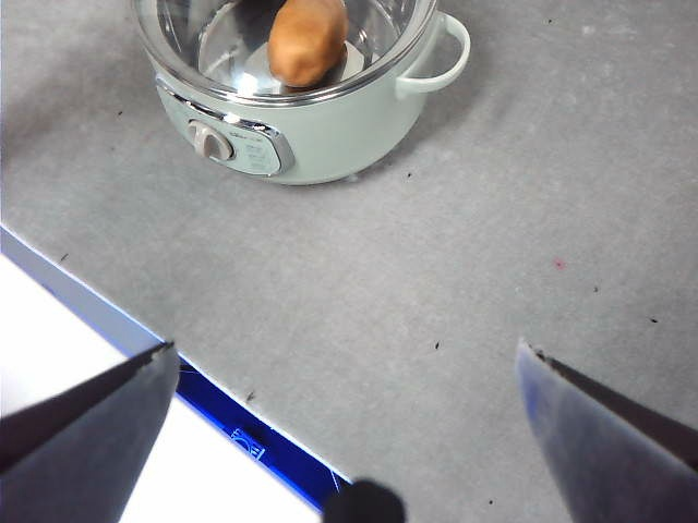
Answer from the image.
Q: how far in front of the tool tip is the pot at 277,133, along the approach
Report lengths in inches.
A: I'd say 10.3 in.
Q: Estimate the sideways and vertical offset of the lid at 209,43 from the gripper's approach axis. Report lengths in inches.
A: Shift 5.4 in left and 3.7 in up.
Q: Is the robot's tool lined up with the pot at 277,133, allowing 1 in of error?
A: nope
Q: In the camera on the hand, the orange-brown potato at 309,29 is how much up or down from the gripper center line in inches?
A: Should be 4.0 in up.
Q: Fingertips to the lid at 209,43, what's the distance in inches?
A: approx 16.7 in
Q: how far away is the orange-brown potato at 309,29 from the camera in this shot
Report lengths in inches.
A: It's 15.6 in away.
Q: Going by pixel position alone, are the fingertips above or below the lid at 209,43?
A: The fingertips appear below the lid at 209,43 in the picture.
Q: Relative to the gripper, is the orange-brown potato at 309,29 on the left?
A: yep
